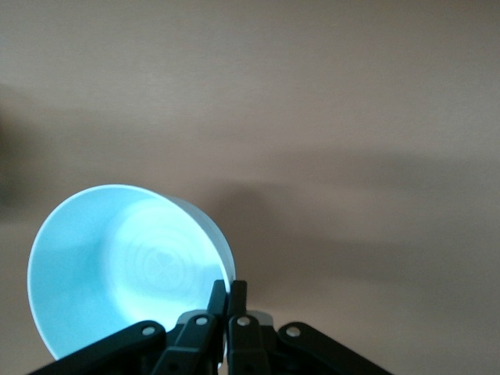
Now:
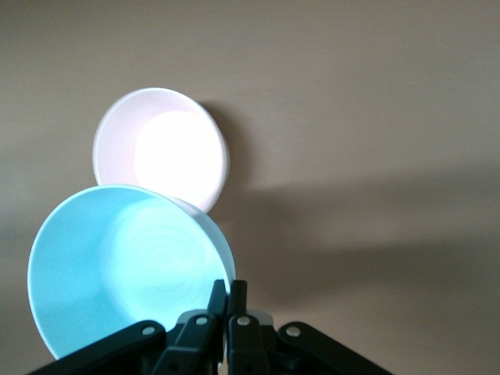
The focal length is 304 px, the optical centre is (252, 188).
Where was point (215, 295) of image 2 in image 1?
on the gripper
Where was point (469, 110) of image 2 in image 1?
[189, 162]
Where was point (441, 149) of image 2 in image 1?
[162, 190]
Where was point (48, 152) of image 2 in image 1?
out of view
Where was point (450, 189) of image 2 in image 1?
hidden
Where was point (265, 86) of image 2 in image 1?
[22, 88]
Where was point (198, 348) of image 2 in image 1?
on the gripper
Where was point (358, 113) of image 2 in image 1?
[101, 139]
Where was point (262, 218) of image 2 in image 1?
[10, 211]
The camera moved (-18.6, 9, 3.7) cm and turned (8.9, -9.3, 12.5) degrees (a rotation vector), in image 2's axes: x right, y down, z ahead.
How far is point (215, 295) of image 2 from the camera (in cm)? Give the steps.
Match in image 1: it moves with the camera, so can't triangulate
Depth by eye ≈ 14.0 cm
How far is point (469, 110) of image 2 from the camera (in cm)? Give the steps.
Match in image 1: (189, 162)
Lens distortion: small
With the camera's turn undone = (189, 162) rotated by (-8.9, 9.3, -12.5) degrees = (240, 218)
Parallax in x = 240 - 469 = -229 px
Pixels from centre = 240 - 252 = -12 px
Depth = (focal length · move right - pixels from centre · move ahead) / parallax = (304 · (-18.6) - (-12) · 3.7) / (-229) = (-5654.4 - (-44.4)) / (-229) = -5610 / (-229) = 24.5 cm
